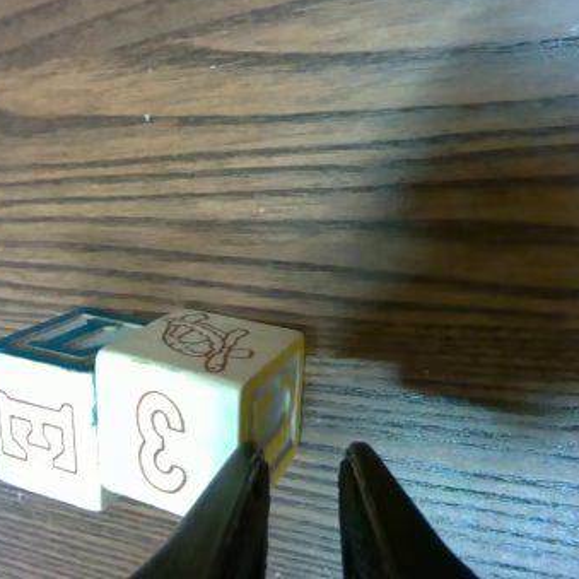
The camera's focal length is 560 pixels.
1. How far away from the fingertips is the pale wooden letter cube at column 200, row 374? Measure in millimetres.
24
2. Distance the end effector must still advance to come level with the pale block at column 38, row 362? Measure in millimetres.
18
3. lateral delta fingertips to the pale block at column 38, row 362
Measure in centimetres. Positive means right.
-5.1
